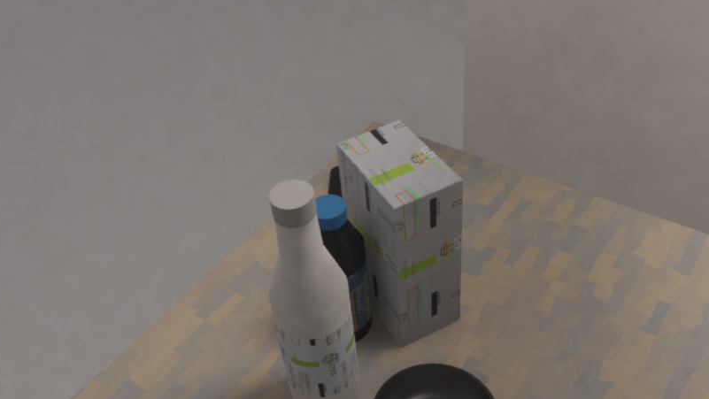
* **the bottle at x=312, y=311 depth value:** 53.5 centimeters
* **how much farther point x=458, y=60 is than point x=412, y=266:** 191.7 centimeters
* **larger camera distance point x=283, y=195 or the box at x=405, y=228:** The box at x=405, y=228
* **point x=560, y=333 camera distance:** 67.9 centimeters
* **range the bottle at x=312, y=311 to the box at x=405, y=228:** 10.5 centimeters
